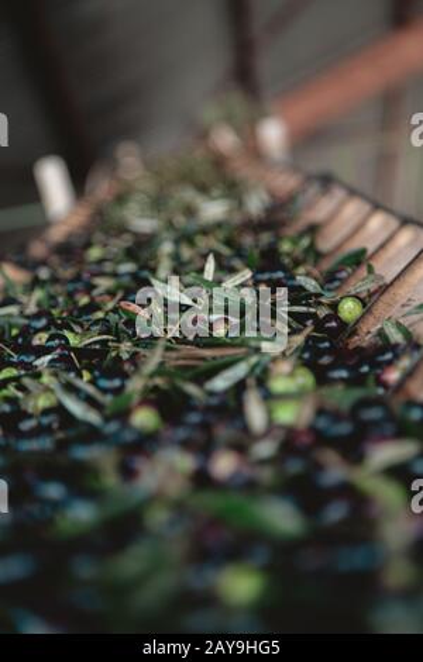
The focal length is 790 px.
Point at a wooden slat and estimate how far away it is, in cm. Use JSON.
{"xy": [365, 237], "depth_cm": 66.4}
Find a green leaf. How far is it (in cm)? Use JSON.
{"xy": [254, 513], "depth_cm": 36.0}
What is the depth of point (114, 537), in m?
0.368
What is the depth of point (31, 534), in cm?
37.7
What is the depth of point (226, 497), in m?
0.366
